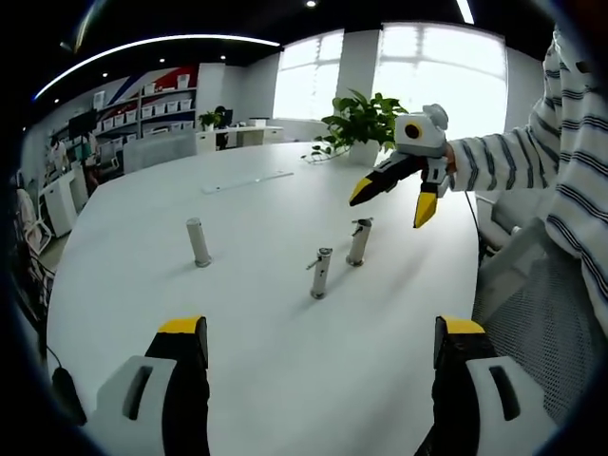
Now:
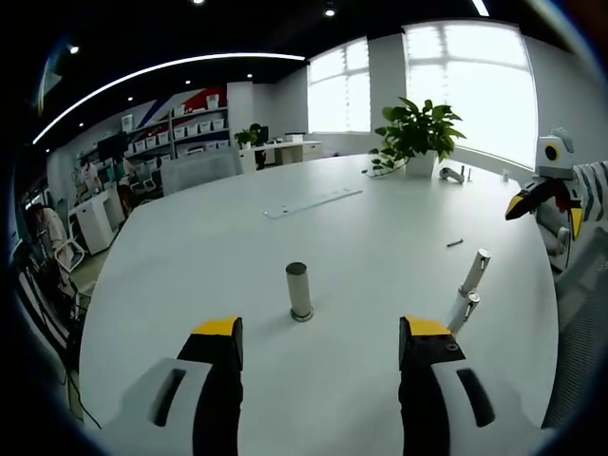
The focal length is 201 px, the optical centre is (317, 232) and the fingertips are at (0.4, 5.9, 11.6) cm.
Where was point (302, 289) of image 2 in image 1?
[198, 239]
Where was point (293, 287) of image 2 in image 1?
[192, 237]
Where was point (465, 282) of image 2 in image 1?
[351, 252]
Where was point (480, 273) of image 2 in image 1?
[363, 241]
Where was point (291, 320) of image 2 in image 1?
[194, 267]
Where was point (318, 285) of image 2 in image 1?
[224, 245]
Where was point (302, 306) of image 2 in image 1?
[201, 254]
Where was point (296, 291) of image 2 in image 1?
[194, 240]
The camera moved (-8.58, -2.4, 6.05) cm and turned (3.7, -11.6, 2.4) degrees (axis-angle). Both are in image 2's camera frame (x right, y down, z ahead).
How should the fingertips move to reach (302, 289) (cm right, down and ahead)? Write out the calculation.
In image 1: (198, 239)
Lens distortion: too large to triangulate
Depth by eye ~ 18.2 cm
Right of the camera ~ -1.4 cm
Down from the camera ~ 5.4 cm
Offset = (right, down, depth) - fingertips = (-1.4, 5.4, 18.2) - (0.4, 5.9, 11.6) = (-1.8, -0.5, 6.6) cm
Is that point where the fingertips would close? no
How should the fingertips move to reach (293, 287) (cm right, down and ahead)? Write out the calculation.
In image 1: (192, 237)
Lens distortion: too large to triangulate
Depth by eye ~ 17.9 cm
Right of the camera ~ -2.2 cm
Down from the camera ~ 5.1 cm
Offset = (right, down, depth) - fingertips = (-2.2, 5.1, 17.9) - (0.4, 5.9, 11.6) = (-2.6, -0.8, 6.3) cm
Is that point where the fingertips would close? no
